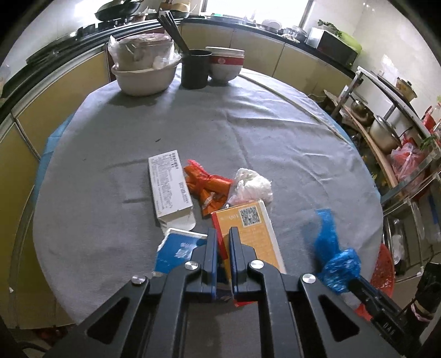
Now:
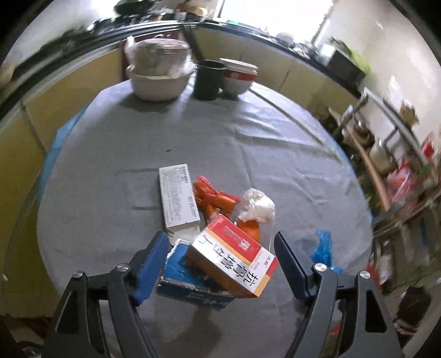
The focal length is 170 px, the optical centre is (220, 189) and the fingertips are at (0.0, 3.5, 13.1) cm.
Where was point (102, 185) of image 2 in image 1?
[92, 182]
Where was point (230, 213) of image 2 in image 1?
[226, 196]
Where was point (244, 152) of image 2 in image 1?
[237, 135]
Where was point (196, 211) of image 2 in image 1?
[188, 196]
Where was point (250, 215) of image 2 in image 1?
[240, 198]
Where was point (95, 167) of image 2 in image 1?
[85, 165]
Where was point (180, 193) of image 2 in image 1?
[170, 180]
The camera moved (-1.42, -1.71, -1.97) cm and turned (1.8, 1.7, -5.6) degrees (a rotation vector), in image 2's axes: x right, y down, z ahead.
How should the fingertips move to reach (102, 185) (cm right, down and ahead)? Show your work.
Match in image 1: (92, 182)
Lens distortion: too large to triangulate
Depth by eye: about 22.2 cm
Right of the camera: about -18.7 cm
Down from the camera: about -0.6 cm
Offset = (right, down, depth) - fingertips = (-18.7, -0.6, 22.2) - (0.0, 3.5, 13.1) = (-18.7, -4.1, 9.1) cm
Would the fingertips close on that exact spot? no
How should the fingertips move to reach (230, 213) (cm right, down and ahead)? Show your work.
Match in image 1: (226, 196)
Lens distortion: small
With the camera's turn undone = (226, 196) rotated by (-1.8, -1.7, 5.6) degrees = (220, 202)
Disparity in y = 202 - 213 = -11 px
Pixels from centre = 202 - 189 = 13 px
Depth = (focal length * move down - pixels from centre * move ahead) / disparity = (170 * (-1.71) - 13 * (-1.97)) / (-11) = (-290.7 - (-25.61)) / (-11) = -265.09 / (-11) = 24.1 cm
Right of the camera = (x - centre x) * depth / focal length = (230 - 220) * 24.1 / 170 = 1.4 cm
Down from the camera = (y - centre y) * depth / focal length = (213 - 189) * 24.1 / 170 = 3.4 cm
Offset = (right, down, depth) - fingertips = (1.4, 3.4, 24.1) - (0.0, 3.5, 13.1) = (1.4, -0.1, 11.0) cm
Would the fingertips close on that exact spot? no
